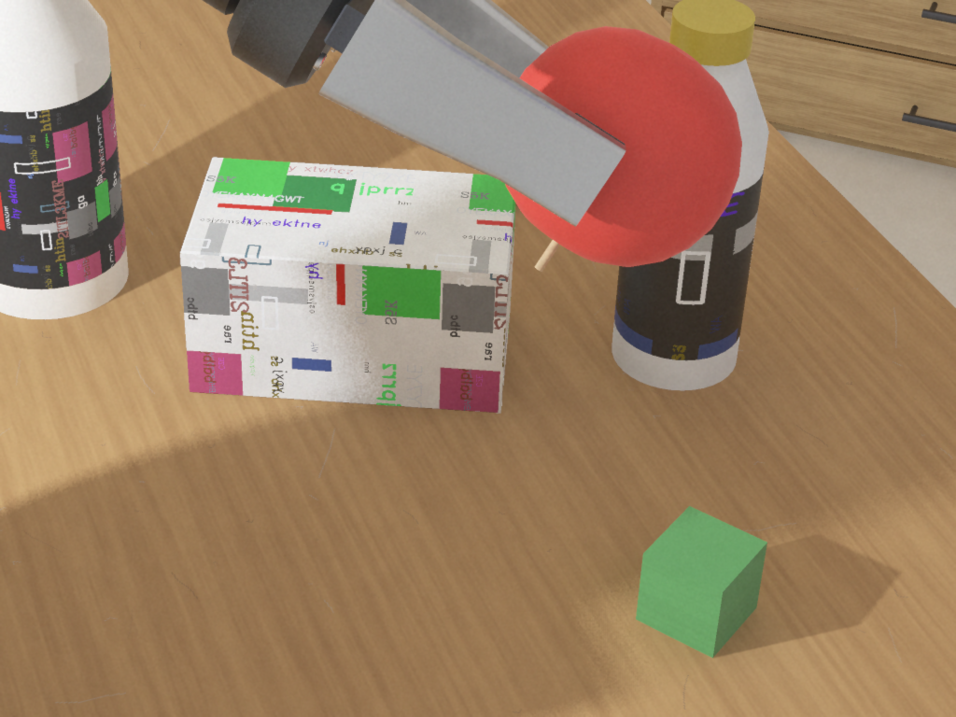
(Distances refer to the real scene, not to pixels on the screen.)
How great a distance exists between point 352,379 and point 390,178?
0.082m

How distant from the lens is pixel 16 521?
706 millimetres

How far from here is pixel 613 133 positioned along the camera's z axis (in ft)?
1.631

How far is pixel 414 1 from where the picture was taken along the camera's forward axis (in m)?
0.565

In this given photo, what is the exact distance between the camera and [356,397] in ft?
2.509

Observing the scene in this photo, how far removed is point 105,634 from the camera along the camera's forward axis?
66.2 centimetres

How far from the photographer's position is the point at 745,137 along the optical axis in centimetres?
72.1

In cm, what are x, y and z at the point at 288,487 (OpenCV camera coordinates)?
(-7.0, 4.8, 72.6)

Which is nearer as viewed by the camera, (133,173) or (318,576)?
(318,576)

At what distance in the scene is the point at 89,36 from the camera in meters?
0.752

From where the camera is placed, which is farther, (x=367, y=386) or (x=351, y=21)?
(x=367, y=386)

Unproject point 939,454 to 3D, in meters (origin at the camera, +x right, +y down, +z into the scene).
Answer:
(0.178, 0.037, 0.755)

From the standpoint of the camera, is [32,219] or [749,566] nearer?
[749,566]

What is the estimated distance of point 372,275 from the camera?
2.395 ft

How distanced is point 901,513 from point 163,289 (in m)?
0.318

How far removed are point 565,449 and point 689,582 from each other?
0.367 ft

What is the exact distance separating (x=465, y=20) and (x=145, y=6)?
0.506 meters
